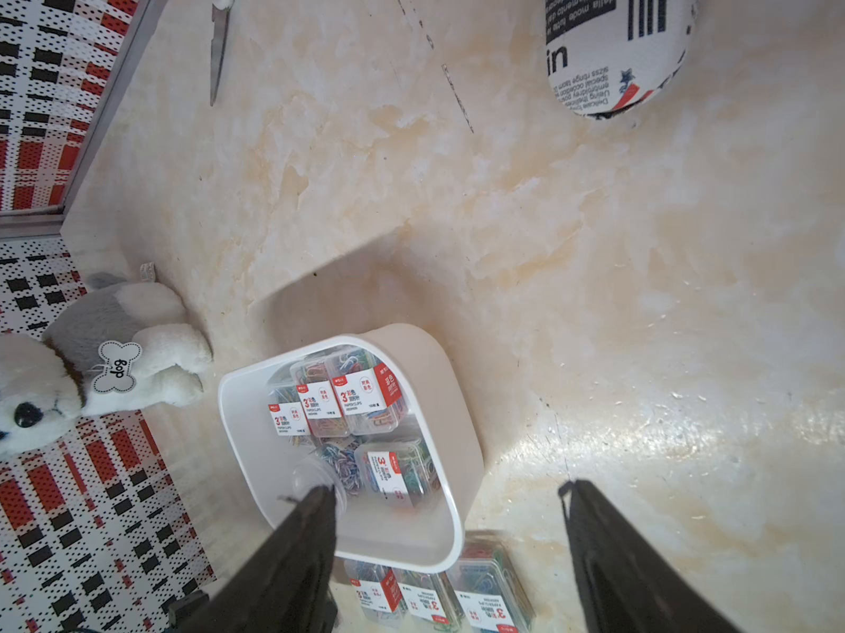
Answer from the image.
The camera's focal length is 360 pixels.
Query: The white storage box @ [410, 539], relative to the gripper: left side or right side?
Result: Left.
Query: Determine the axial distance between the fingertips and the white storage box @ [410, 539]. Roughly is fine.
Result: About 4 inches.
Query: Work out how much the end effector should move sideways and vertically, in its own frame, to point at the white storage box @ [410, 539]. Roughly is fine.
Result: Left: 1 inch, down: 7 inches.
